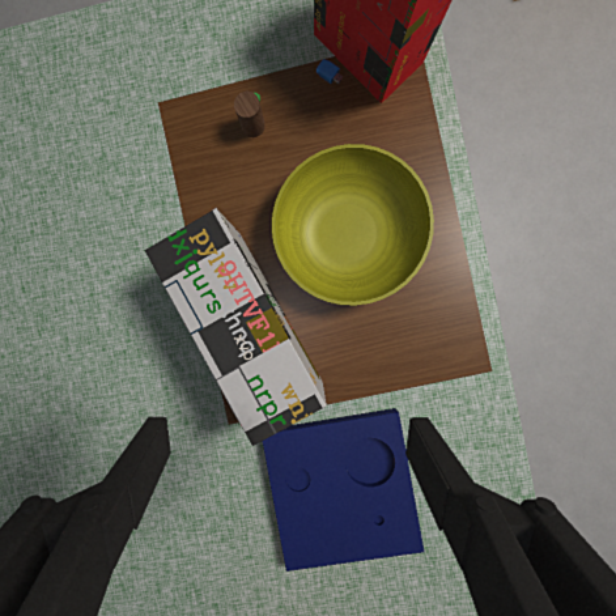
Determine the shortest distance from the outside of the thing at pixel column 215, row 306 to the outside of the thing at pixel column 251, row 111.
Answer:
10 cm.
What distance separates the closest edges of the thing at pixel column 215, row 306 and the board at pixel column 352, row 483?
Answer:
2 cm.
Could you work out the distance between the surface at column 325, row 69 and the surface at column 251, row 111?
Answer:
9 cm.
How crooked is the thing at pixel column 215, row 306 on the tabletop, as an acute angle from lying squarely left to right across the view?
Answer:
61°.
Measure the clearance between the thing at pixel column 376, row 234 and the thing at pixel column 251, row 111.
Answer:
6 cm.
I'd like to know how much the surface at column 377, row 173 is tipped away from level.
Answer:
51°.
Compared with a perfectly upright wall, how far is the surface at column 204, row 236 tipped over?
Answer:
90°.
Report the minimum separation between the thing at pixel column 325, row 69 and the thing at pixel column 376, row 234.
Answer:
8 cm.
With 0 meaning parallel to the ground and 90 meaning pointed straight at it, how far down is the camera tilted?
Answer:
90°.
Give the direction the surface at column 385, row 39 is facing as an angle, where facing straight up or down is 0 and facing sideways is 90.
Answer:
90°.
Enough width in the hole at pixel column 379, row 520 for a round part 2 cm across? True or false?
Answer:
False.
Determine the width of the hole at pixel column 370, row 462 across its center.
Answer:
5 cm.
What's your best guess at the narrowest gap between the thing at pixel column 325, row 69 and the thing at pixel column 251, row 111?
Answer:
7 cm.
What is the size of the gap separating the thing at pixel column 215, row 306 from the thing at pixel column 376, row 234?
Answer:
2 cm.
